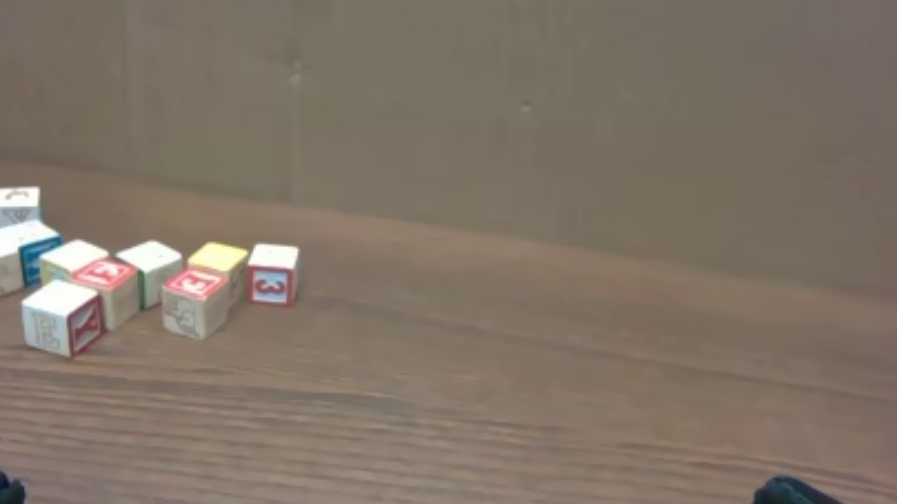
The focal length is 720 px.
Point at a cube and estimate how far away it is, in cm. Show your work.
Location: (63, 314)
Edges: (63, 283), (63, 354)
Apparent span = 354 - 283 = 71 px
Actual span ≈ 4.1 cm
Distance from the camera = focal length * actual span / apparent span = 720 * 4.1 / 71 = 41.6 cm
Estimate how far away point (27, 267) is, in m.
0.46
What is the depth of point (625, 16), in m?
0.54
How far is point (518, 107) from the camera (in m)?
0.58
